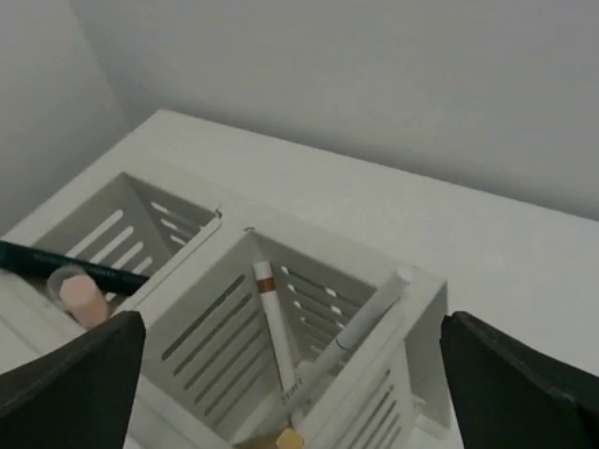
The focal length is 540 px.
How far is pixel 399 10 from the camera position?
0.356 meters

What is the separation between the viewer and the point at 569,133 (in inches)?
13.29

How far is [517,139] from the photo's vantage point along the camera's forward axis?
0.364 metres

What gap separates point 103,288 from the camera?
285mm

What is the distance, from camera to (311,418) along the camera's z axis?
164 mm

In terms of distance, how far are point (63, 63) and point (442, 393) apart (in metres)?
0.543

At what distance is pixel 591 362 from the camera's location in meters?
0.290

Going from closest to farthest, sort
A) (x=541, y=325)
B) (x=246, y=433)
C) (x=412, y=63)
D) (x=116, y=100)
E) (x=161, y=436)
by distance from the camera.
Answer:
1. (x=161, y=436)
2. (x=246, y=433)
3. (x=541, y=325)
4. (x=412, y=63)
5. (x=116, y=100)

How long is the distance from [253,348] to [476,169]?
0.764ft

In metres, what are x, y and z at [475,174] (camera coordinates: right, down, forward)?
(0.133, -0.038, 0.405)

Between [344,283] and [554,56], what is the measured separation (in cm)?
20.7

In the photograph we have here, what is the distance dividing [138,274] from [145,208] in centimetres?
3.9

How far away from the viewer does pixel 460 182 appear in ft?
1.374

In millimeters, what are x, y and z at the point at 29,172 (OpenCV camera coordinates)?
(-303, -58, 603)

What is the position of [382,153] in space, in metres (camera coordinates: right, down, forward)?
(0.069, -0.059, 0.451)

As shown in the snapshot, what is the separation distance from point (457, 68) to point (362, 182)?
0.385ft

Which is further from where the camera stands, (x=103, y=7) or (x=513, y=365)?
(x=103, y=7)

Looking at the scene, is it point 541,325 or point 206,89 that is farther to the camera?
point 206,89

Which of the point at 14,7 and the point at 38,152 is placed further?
the point at 38,152

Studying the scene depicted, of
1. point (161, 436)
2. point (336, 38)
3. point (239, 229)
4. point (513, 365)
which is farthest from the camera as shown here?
point (336, 38)

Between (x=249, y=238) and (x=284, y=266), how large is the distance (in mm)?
20

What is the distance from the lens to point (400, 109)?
409 millimetres

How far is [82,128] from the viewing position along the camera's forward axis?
64.3 cm
